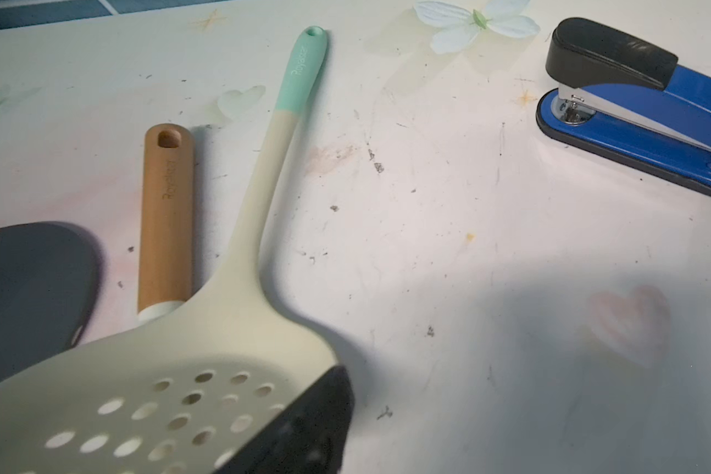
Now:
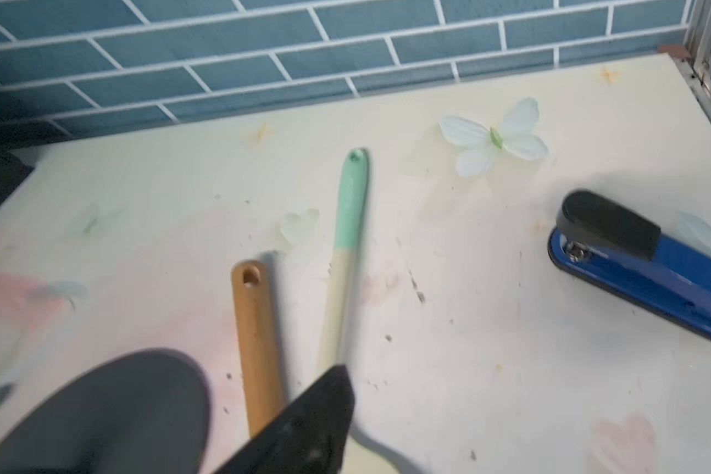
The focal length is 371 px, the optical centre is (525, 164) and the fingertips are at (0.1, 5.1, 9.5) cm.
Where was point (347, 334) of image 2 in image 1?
[281, 201]
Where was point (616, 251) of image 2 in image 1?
[618, 83]
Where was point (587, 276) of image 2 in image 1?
[585, 141]
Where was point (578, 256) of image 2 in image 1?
[574, 121]
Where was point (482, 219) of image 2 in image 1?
[459, 91]
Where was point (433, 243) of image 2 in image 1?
[397, 115]
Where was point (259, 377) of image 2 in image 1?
[160, 241]
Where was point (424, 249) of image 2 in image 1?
[386, 121]
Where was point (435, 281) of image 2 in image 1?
[397, 151]
